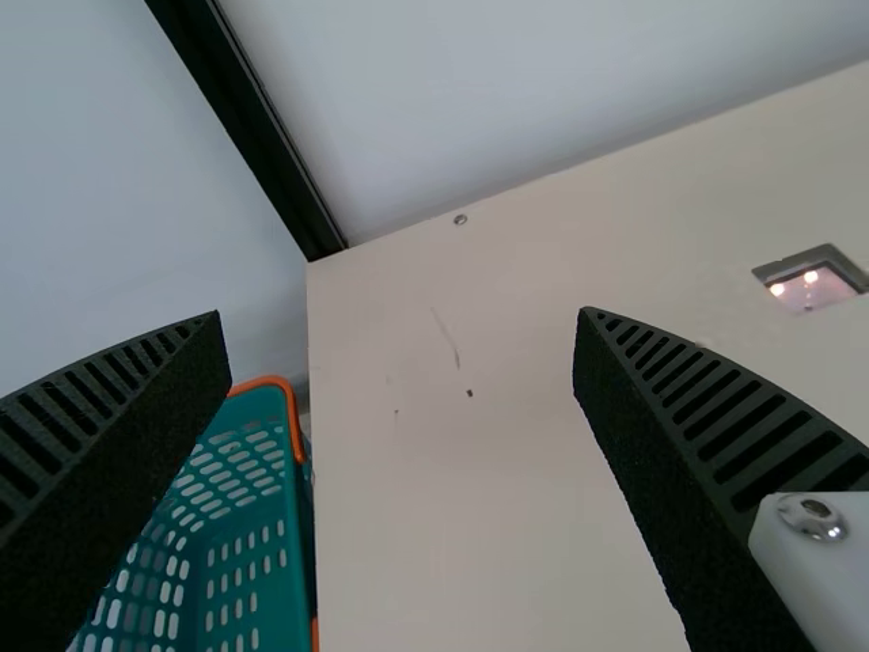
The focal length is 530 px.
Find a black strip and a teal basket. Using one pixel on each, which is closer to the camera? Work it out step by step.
Black strip: pixel (197, 27), depth ≈ 39.7 cm
Teal basket: pixel (209, 580), depth ≈ 60.7 cm
Depths: 39.7 < 60.7
Closer to the camera: black strip
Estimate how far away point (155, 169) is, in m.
0.498
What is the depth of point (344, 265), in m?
0.536
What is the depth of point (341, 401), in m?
0.426
